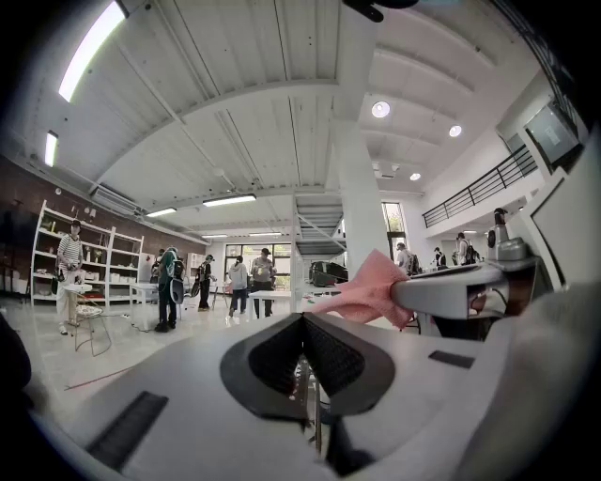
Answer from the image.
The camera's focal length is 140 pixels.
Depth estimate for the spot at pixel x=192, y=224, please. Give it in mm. 4686 millimeters
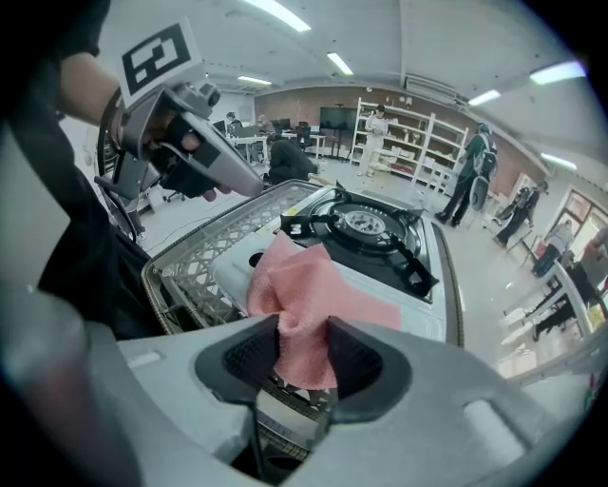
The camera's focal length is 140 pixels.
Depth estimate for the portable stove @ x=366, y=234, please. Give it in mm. 195 millimeters
